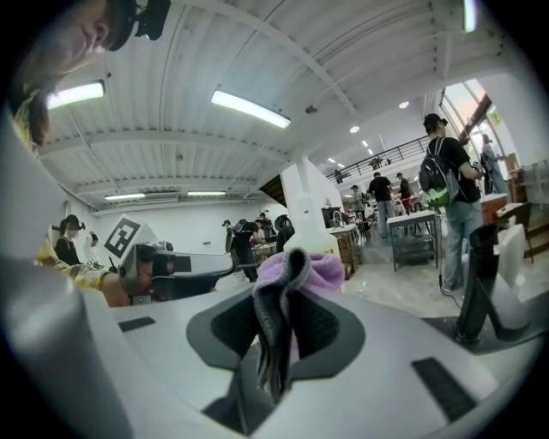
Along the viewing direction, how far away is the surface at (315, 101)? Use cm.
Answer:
163 cm
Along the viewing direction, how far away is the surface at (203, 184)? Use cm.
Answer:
336 cm
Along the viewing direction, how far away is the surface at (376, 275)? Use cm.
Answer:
157 cm
